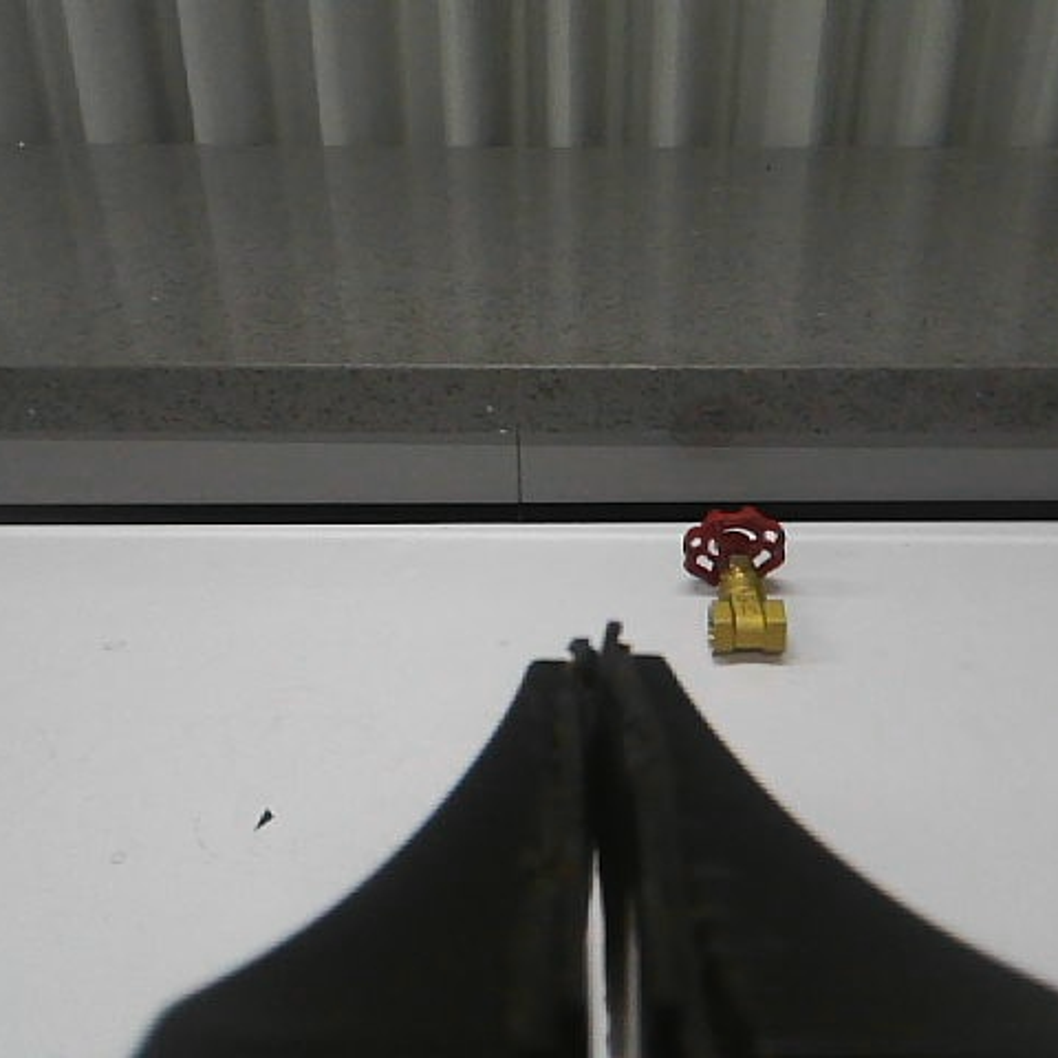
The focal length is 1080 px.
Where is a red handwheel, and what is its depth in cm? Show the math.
Pixel: (752, 534)
Edge pixels: (684, 551), (783, 539)
Span in the image = √((783 - 684)² + (551 - 539)²) = 100 px
Physical span ≈ 5.0 cm
Depth = focal length × physical span / span in the image = 1080 × 5.0 / 100 = 54.0 cm
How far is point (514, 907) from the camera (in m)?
0.07
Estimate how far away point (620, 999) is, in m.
0.09
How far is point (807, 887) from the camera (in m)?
0.07
